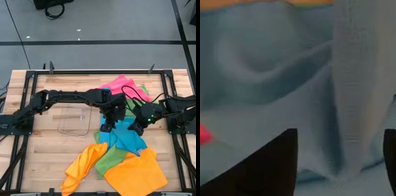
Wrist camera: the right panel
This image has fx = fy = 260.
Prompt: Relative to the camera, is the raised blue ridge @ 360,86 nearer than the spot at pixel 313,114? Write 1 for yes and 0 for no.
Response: 1

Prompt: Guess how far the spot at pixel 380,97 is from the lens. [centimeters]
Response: Somewhere near 12.5 cm.

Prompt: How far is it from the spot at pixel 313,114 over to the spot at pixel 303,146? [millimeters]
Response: roughly 19 mm

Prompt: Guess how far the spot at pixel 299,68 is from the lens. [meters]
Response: 0.172 m from the camera.

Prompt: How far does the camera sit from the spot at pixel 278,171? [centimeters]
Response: It's about 7.7 cm away.

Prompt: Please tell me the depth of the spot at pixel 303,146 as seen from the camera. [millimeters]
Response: Around 150 mm.

